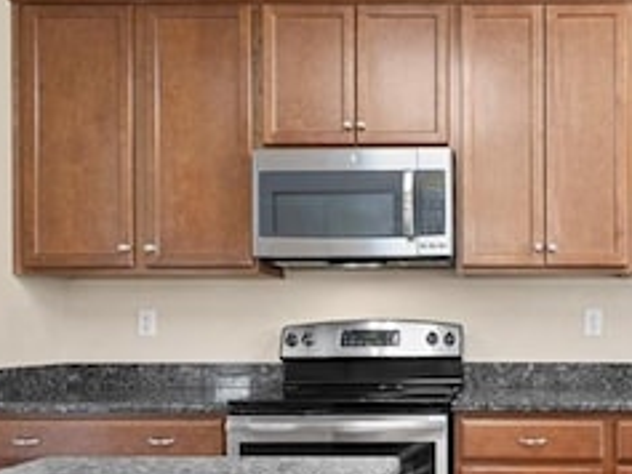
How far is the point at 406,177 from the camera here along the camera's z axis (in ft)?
10.3

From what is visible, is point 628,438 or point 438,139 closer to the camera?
point 628,438

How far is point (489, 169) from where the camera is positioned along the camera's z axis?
3.14 m

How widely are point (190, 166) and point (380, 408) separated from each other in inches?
49.0

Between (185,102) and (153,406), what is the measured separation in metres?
1.19

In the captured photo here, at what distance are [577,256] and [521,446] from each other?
77 cm

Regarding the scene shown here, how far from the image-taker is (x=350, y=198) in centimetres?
320

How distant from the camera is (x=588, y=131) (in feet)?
10.0

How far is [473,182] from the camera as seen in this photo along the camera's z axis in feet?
10.3

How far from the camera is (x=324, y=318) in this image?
357cm

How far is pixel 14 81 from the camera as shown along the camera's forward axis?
3620mm

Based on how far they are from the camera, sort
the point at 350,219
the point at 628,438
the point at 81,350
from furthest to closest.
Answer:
the point at 81,350 > the point at 350,219 > the point at 628,438

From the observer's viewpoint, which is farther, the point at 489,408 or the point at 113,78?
the point at 113,78

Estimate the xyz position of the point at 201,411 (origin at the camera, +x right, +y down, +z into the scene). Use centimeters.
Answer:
(-39, 63, 305)

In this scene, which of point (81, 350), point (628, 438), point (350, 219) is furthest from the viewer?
point (81, 350)

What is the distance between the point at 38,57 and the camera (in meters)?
3.60

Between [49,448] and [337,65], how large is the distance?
1.77 m

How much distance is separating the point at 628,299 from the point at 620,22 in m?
1.11

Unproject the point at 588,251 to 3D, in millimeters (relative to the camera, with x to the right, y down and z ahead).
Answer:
(1041, 49, 3002)

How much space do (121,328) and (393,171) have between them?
55.8 inches

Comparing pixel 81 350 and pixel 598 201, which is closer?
pixel 598 201

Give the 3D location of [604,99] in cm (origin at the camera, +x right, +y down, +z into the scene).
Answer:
(111, -54, 305)

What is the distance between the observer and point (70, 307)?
12.5ft
